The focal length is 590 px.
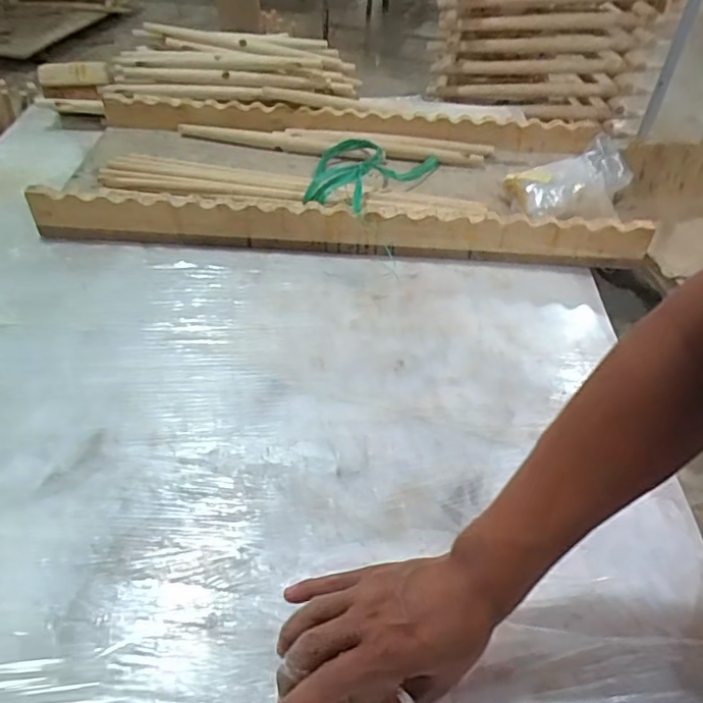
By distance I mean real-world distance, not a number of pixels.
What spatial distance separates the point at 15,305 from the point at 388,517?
54.1 cm

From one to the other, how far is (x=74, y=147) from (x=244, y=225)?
0.441 m

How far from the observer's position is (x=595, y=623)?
0.505 meters

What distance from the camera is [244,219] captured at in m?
0.830

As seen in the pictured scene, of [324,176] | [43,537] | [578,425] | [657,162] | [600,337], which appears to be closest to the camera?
[578,425]

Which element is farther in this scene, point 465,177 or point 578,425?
point 465,177

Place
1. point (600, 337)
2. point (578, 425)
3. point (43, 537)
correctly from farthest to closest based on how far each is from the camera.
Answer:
point (600, 337) > point (43, 537) > point (578, 425)

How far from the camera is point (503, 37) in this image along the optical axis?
6.677 ft

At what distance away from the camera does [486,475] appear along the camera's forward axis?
59.5 centimetres

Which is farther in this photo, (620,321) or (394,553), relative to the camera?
(620,321)

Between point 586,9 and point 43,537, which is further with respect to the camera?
point 586,9

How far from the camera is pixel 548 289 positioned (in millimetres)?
835

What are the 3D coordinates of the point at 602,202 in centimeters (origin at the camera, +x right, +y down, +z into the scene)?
(40.2, -23.9, 94.6)

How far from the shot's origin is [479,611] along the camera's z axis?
16.47 inches

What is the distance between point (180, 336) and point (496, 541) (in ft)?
1.498

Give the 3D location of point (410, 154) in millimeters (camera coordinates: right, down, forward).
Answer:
(103, -348, 1043)

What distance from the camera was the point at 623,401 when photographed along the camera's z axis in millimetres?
385

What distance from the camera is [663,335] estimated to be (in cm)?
36.9

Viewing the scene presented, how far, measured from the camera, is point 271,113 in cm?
106.5

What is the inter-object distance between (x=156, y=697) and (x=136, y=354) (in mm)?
373

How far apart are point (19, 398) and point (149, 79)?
705 millimetres

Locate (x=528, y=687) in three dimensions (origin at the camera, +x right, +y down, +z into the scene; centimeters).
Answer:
(13.7, 26.1, 45.9)

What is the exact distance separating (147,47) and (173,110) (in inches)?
5.94
